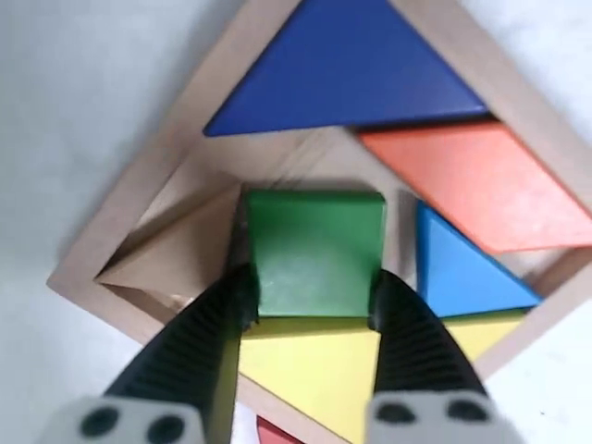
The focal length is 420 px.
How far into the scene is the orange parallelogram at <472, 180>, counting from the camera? 12.2 centimetres.
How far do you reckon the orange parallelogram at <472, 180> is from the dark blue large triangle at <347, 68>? 4.9 centimetres.
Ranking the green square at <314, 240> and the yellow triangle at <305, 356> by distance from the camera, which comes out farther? The yellow triangle.
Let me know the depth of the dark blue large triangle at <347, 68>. 10.6 centimetres.
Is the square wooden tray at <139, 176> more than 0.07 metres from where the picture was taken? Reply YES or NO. YES.
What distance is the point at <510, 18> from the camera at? 10.8 centimetres.
